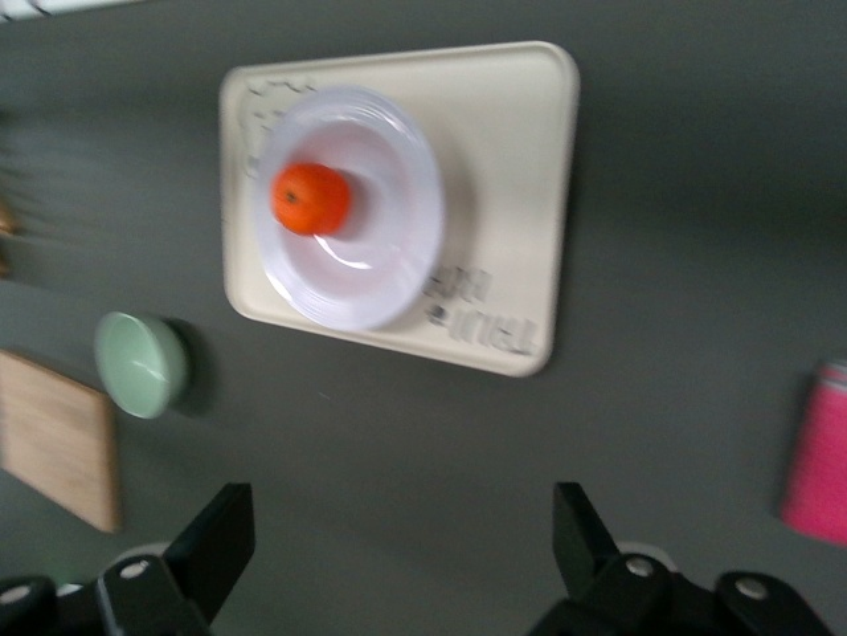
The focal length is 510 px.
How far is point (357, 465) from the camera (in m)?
0.561
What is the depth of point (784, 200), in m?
0.340
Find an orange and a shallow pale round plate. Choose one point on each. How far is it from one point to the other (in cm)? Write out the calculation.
Orange: pixel (310, 195), depth: about 45.7 cm
Shallow pale round plate: pixel (351, 278), depth: about 50.7 cm
Difference in the image plane: about 7.6 cm
Depth difference = 50.7 - 45.7 = 5.0 cm
Straight-line distance = sqrt(difference in the image plane^2 + depth difference^2) = sqrt(7.6^2 + 5.0^2) = 9.1 cm
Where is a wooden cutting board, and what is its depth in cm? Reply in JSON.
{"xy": [57, 423], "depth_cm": 85.6}
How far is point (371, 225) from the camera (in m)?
0.494
